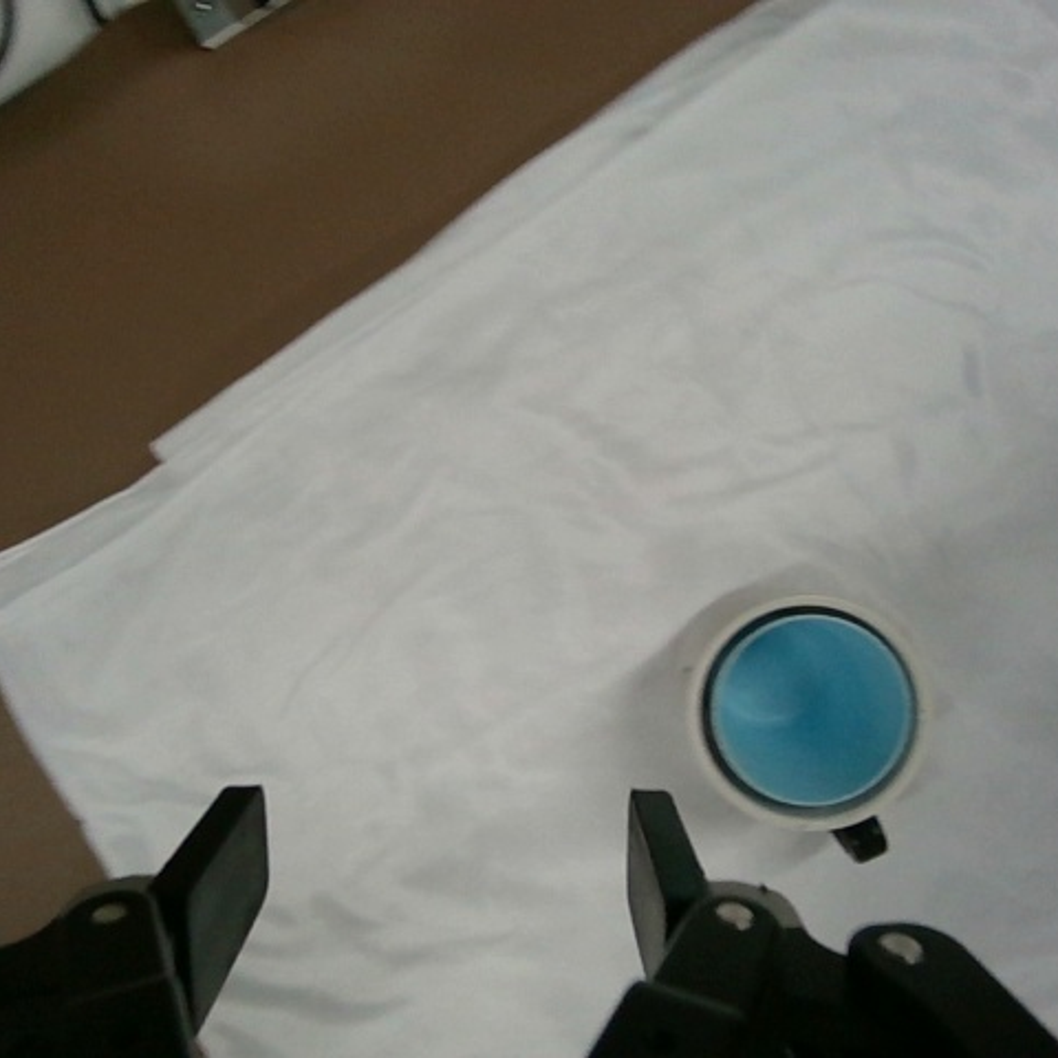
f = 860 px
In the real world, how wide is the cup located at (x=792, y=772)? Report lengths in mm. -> Around 96 mm
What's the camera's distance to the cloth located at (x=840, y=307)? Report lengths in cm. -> Around 42.2 cm
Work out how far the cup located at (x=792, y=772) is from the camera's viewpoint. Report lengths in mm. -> Around 354 mm
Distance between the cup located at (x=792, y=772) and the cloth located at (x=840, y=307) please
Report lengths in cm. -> Around 22.8 cm
